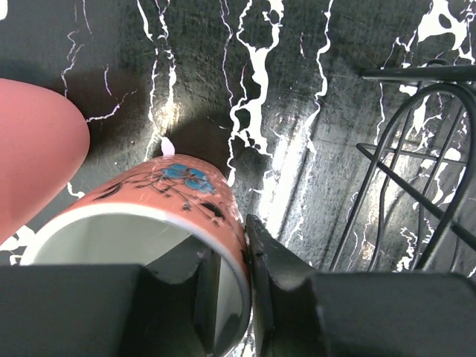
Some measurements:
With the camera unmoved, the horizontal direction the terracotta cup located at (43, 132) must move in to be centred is right.
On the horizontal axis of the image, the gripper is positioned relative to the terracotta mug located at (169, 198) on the right.
